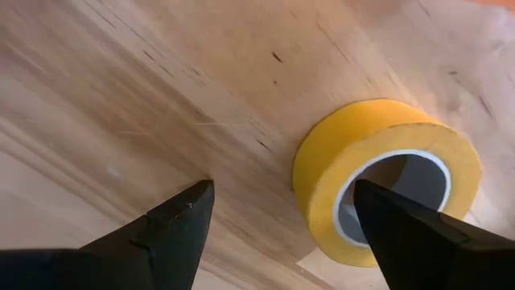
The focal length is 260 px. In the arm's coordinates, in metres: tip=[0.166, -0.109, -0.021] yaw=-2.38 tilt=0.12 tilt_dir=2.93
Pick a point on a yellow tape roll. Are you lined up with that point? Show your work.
Yellow tape roll: at (378, 134)
Going straight down, the gripper lands at: (287, 189)
Gap right in the image ≈ 0.021 m
Gap up in the image ≈ 0.035 m
Image right, in the arm's axes = (cos(yaw), sin(yaw)) = (cos(-2.38), sin(-2.38)) = (-0.724, -0.690)
Image up, in the arm's axes = (-sin(yaw), cos(yaw)) = (0.690, -0.724)
Move = gap right × image right + gap up × image up = 0.021 × (-0.724, -0.690) + 0.035 × (0.690, -0.724) = (0.009, -0.040) m
New position = tip + move = (0.166, -0.109) + (0.009, -0.040) = (0.175, -0.149) m
Length of the move = √(0.009² + (-0.040)²) = 0.041 m
Lined up (within 0.02 m)? 0.041 ≥ 0.02, so no
